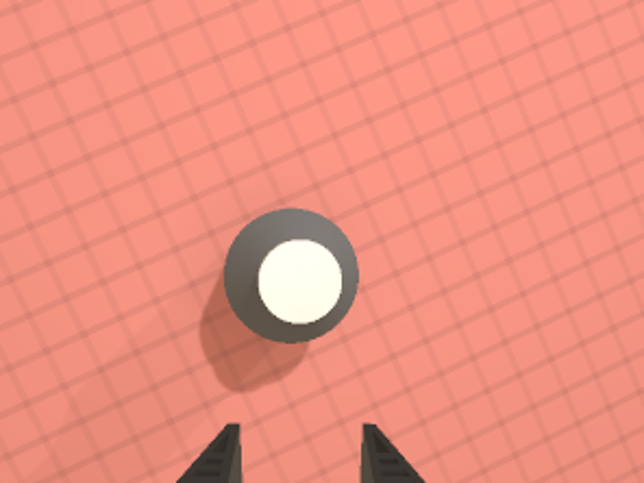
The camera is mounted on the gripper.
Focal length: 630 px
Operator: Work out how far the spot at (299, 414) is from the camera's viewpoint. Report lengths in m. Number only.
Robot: 0.352
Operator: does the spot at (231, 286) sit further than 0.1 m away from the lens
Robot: yes
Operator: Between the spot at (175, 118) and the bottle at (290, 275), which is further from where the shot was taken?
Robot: spot at (175, 118)
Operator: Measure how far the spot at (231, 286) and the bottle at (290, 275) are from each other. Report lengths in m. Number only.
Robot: 0.041
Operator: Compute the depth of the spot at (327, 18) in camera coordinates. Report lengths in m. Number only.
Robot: 0.355
